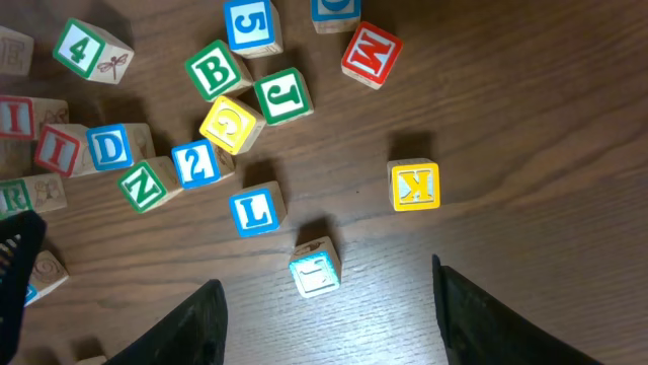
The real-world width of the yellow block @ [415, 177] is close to 31 mm.
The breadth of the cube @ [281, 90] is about 32 mm.
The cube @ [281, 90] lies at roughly 212 mm from the camera.
